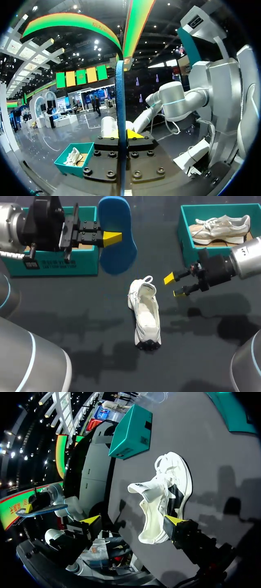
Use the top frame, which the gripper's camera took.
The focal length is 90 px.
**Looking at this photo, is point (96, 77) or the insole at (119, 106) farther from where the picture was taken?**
Probably point (96, 77).

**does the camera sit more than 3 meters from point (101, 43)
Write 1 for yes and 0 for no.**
1

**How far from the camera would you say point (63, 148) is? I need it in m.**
I'd estimate 1.814 meters.

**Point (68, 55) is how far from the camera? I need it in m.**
It's 5.135 meters away.

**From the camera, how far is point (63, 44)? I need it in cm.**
It's 383.6 centimeters away.

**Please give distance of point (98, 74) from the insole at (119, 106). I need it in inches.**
Straight line: 307.3 inches.

